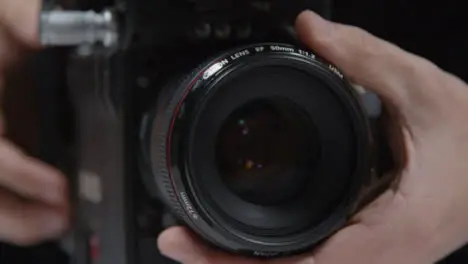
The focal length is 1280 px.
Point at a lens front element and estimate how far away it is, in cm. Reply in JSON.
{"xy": [266, 151], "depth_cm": 50.8}
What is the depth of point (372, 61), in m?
0.485
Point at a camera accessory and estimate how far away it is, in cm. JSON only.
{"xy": [260, 149], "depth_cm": 50.9}
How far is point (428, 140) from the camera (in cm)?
49.8
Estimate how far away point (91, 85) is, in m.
0.566
